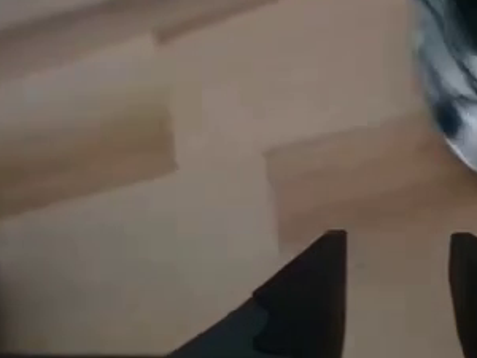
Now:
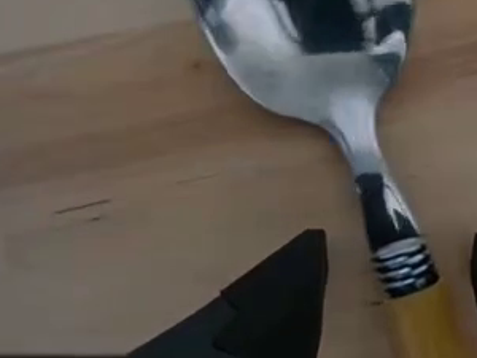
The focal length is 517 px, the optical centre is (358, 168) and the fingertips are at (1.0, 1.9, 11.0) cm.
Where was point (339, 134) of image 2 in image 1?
out of view
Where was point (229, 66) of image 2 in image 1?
[455, 147]
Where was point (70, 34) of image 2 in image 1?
[334, 127]
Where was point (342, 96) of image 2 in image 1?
out of view
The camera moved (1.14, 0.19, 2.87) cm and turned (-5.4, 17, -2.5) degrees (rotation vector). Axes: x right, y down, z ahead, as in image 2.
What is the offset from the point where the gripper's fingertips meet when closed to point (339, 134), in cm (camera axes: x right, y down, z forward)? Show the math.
In image 1: out of view, so can't triangulate
Depth by eye ≈ 10.0 cm
Right of the camera = (x − centre x) × depth ÷ focal length = (339 − 358) × 10.0 ÷ 517 = -0.4 cm
Down from the camera = (y − centre y) × depth ÷ focal length = (134 − 168) × 10.0 ÷ 517 = -0.7 cm
Offset = (right, down, depth) − fingertips = (-0.4, -0.7, 10.0) − (1.0, 1.9, 11.0) = (-1.4, -2.6, -1.0) cm
Would closing now pinch that exact spot? no
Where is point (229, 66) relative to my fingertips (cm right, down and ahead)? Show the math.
In image 1: (455, 147)
Lens distortion: small
Without the rotation = (455, 147) rotated by (5.4, -17, 2.5) degrees = (302, 99)
Disparity in x = 302 − 229 = 73 px
Pixels from centre = 302 − 358 = -56 px
Depth = (focal length × move right − pixels from centre × move ahead) ÷ disparity = (517 × 1.14 − (-56) × 2.87) ÷ 73 = (589.38 − (-160.72)) ÷ 73 = 750.1 ÷ 73 = 10.3 cm
Right of the camera = (x − centre x) × depth ÷ focal length = (229 − 358) × 10.3 ÷ 517 = -2.6 cm
Down from the camera = (y − centre y) × depth ÷ focal length = (66 − 168) × 10.3 ÷ 517 = -2.0 cm
Offset = (right, down, depth) − fingertips = (-2.6, -2.0, 10.3) − (1.0, 1.9, 11.0) = (-3.6, -3.9, -0.7) cm
Would closing now pinch that exact spot? no
